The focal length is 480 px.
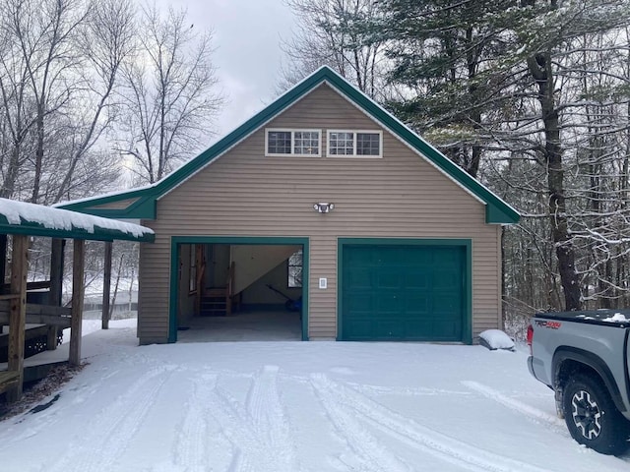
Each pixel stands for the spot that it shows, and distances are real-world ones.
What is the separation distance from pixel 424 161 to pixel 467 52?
528cm

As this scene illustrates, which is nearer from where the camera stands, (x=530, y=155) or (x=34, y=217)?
(x=34, y=217)

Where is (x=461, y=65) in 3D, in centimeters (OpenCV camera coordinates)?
(447, -523, 1464)

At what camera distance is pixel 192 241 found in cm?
998

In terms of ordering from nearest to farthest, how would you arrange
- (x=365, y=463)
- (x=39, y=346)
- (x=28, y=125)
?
(x=365, y=463)
(x=39, y=346)
(x=28, y=125)

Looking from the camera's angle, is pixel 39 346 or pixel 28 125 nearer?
pixel 39 346

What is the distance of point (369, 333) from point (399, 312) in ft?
2.58

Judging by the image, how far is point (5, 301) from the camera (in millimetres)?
6477

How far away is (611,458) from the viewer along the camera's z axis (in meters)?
4.06

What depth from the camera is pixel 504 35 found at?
13289 millimetres

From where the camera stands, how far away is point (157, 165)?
24.7 metres

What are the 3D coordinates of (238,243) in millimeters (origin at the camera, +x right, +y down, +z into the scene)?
(-1611, 156, 10102)

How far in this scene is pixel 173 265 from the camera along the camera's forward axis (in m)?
9.93

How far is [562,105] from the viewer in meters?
12.2

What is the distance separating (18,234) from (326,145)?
631cm

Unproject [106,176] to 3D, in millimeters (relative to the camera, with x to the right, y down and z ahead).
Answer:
(-9487, -2714, 21797)

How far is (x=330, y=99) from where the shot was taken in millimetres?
10328

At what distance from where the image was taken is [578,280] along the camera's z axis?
1286cm

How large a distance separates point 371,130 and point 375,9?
7.43 m

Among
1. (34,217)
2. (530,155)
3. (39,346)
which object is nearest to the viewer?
(34,217)

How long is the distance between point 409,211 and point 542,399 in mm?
5065

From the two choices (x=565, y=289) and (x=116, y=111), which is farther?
(x=116, y=111)

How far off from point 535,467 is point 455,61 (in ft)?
40.9
